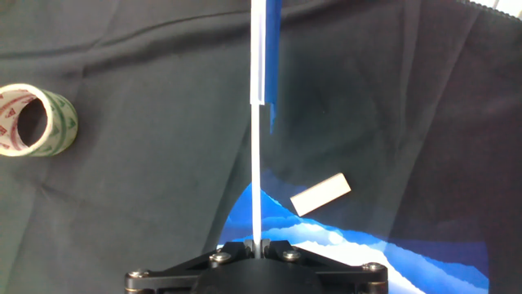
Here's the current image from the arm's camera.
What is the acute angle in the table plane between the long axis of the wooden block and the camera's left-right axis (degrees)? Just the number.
26
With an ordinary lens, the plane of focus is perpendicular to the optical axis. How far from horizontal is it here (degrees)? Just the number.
2
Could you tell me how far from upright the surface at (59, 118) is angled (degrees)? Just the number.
3
